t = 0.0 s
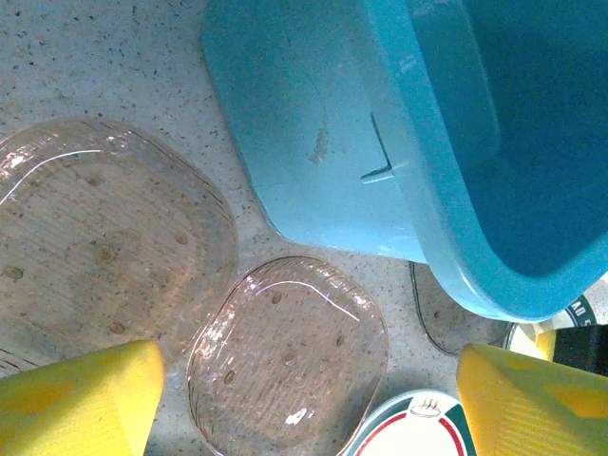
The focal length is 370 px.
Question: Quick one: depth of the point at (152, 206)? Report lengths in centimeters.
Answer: 23.4 centimeters

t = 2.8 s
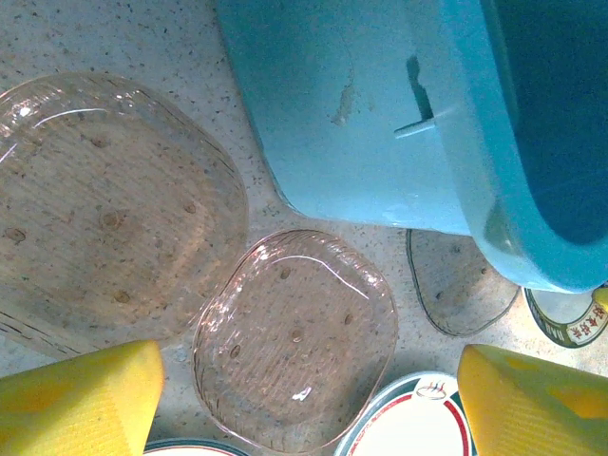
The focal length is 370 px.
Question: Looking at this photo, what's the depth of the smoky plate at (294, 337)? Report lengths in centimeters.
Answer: 26.7 centimeters

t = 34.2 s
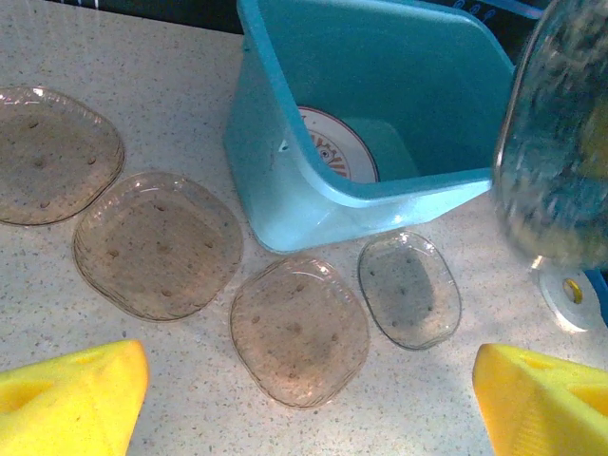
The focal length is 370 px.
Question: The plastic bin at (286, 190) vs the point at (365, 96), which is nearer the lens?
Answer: the plastic bin at (286, 190)

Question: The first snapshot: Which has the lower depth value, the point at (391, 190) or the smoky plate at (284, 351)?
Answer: the point at (391, 190)

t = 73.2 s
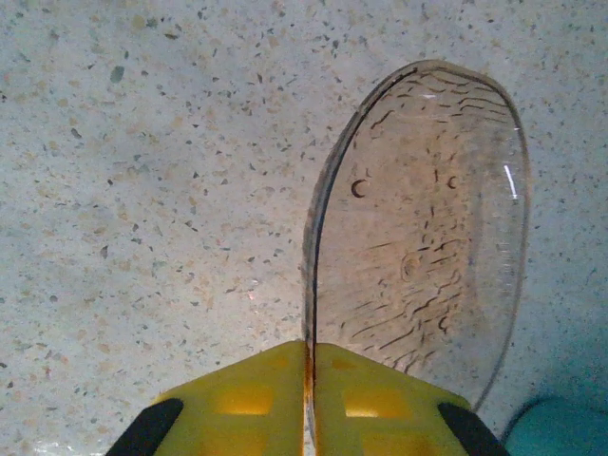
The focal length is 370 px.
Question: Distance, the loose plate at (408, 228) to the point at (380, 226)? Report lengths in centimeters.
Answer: 1.5 centimeters

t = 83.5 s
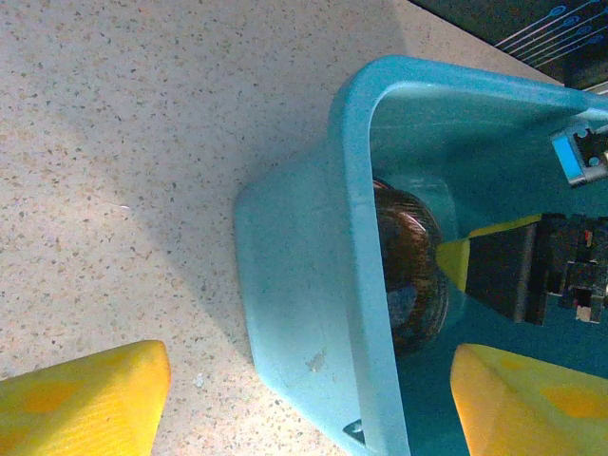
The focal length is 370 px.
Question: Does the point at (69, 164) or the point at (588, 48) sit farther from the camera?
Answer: the point at (588, 48)

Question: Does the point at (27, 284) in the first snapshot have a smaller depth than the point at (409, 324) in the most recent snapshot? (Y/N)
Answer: Y

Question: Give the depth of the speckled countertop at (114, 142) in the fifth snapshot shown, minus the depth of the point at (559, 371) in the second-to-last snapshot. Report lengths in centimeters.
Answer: 4.1 centimeters

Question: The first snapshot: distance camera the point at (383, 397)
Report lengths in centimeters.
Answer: 31.0 centimeters

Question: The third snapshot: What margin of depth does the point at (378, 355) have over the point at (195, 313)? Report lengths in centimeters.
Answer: 6.3 centimeters

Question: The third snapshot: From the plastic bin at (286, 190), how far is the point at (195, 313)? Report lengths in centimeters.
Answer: 14.9 centimeters

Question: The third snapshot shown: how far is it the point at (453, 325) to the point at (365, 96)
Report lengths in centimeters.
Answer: 33.1 centimeters

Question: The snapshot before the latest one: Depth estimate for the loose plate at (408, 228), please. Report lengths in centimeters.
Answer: 16.4 centimeters

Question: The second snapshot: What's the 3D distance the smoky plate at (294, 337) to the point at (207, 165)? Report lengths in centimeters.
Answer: 13.4 centimeters

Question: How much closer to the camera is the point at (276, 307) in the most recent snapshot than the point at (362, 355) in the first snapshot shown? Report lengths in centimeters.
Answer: 5.5 centimeters

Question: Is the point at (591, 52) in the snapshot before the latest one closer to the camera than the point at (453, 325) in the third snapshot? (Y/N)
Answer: Y

